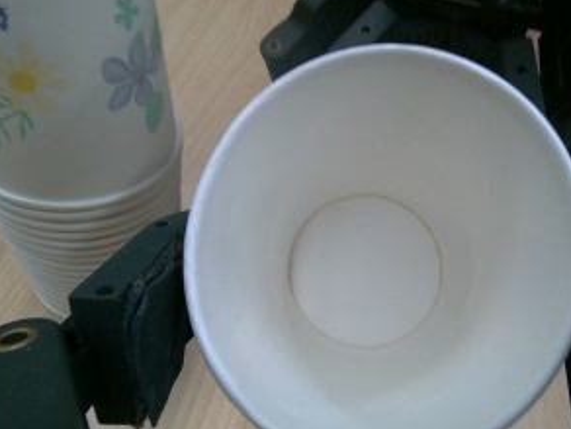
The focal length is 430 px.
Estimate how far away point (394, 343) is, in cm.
11.9
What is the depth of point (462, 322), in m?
0.103
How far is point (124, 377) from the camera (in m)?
0.071
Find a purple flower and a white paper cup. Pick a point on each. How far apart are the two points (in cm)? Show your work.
Purple flower: at (124, 75), depth ~ 12.0 cm
White paper cup: at (388, 243), depth ~ 12.7 cm
Gap in the image plane ~ 9.0 cm
Depth gap = 12.7 - 12.0 = 0.7 cm
Straight-line distance = sqrt(gap in the image plane**2 + depth gap**2) = sqrt(9.0**2 + 0.7**2) = 9.0 cm
